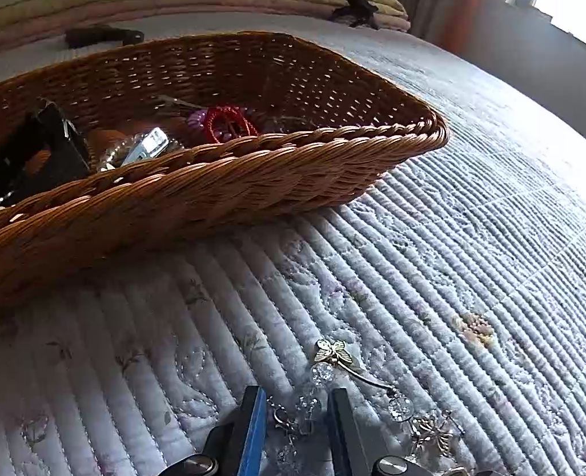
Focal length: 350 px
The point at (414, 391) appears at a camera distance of 5 in.
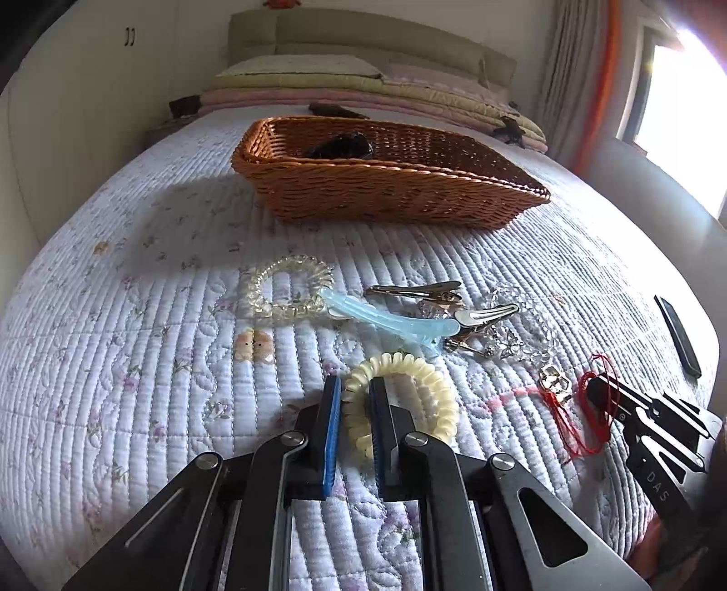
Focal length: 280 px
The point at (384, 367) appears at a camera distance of 5 in.
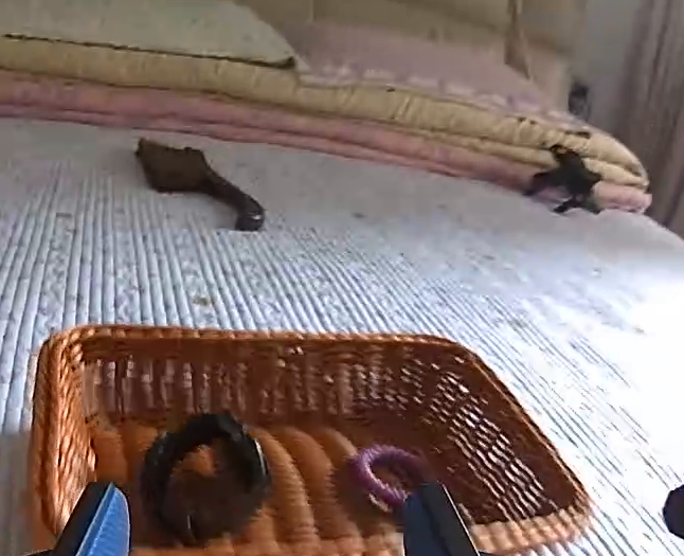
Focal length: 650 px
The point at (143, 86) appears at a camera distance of 46 in.
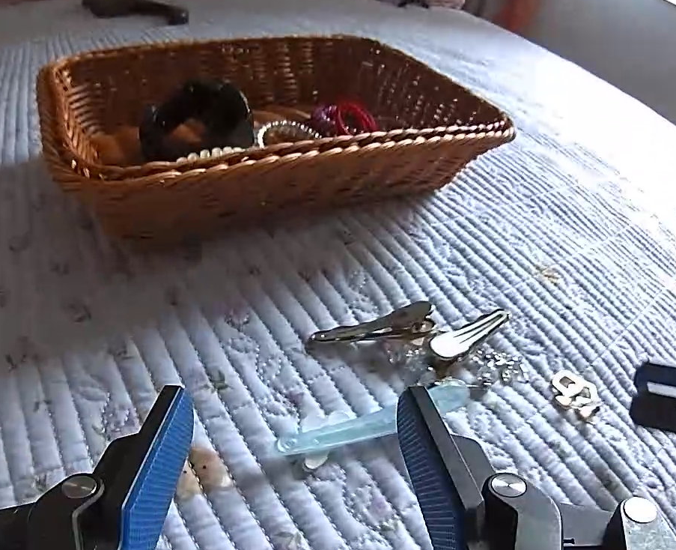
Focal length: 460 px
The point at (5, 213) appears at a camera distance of 9 in.
